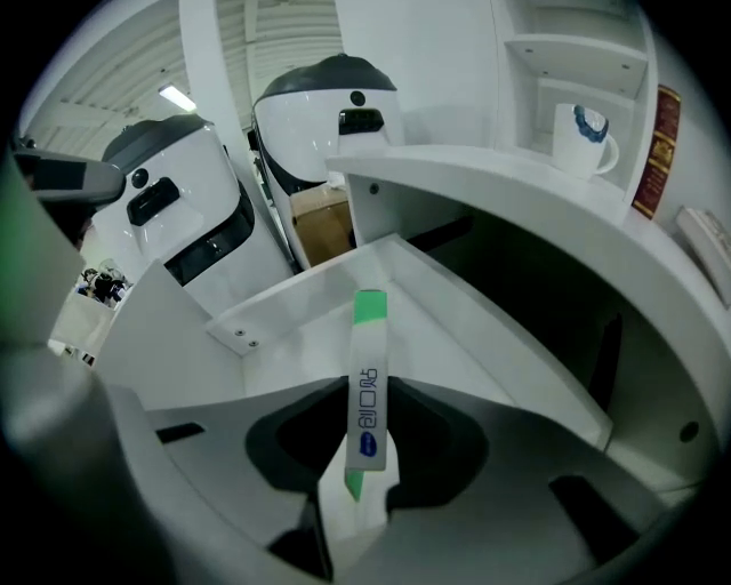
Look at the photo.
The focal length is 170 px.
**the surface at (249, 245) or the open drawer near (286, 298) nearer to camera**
open drawer near (286, 298)

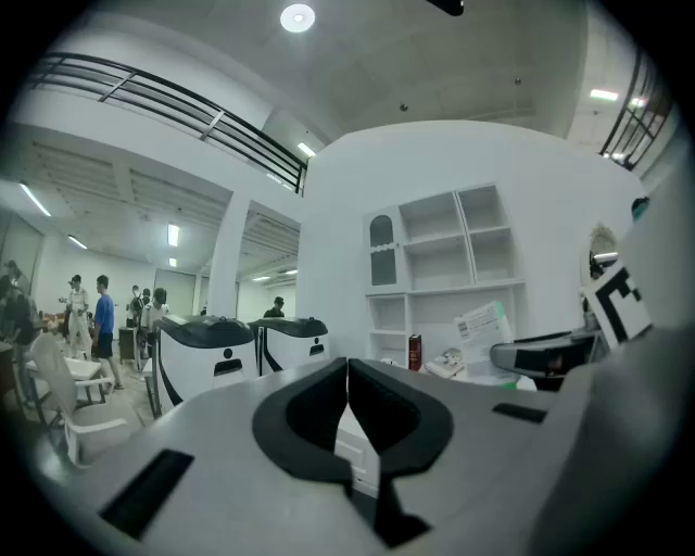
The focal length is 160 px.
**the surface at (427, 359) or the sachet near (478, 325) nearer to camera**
sachet near (478, 325)

